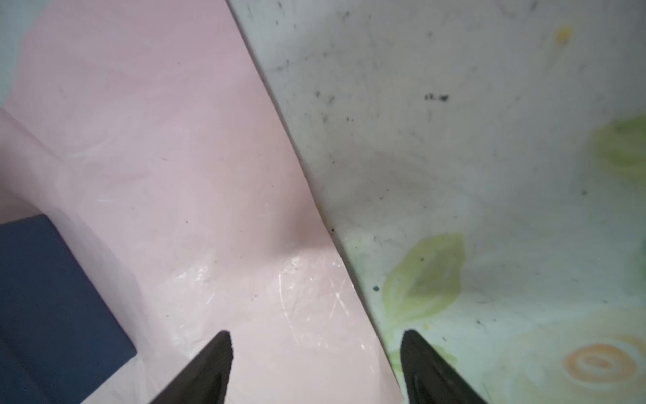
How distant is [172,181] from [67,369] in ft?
0.49

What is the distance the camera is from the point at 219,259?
0.14m

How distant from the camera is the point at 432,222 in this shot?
10.1cm

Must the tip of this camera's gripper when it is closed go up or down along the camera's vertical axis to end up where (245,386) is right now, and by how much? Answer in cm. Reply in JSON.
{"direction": "down", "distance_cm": 7.0}

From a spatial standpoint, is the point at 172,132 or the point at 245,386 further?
the point at 245,386

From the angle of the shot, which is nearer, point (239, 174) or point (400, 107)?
point (400, 107)

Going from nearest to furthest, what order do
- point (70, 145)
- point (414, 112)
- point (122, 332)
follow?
point (414, 112)
point (70, 145)
point (122, 332)

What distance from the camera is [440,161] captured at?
0.09m

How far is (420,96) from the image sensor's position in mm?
90

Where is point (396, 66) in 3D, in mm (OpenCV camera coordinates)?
(32, -54, 89)

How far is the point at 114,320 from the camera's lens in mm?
186

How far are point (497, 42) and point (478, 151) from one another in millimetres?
35

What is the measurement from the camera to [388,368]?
5.08 inches

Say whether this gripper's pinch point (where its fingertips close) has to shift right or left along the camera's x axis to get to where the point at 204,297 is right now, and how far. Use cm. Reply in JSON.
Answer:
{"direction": "left", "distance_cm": 7.6}

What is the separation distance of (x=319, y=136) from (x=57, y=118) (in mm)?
174

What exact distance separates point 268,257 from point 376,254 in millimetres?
60

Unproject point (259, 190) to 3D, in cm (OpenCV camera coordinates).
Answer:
(-3.1, -1.2, 12.0)

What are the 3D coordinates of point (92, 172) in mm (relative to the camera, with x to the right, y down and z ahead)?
(-149, -26, 150)

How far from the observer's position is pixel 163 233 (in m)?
0.15

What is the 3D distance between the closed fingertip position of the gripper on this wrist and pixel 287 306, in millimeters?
46

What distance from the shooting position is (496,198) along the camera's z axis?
0.09 metres

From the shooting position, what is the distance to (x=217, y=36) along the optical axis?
0.10m

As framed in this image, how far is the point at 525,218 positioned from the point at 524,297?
35 mm

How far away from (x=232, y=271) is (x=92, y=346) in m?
0.14

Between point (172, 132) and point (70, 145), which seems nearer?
point (172, 132)

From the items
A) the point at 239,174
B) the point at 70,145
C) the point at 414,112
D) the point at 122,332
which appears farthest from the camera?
the point at 122,332

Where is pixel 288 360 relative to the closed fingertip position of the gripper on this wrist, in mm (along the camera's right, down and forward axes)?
(-18, 40, 55)
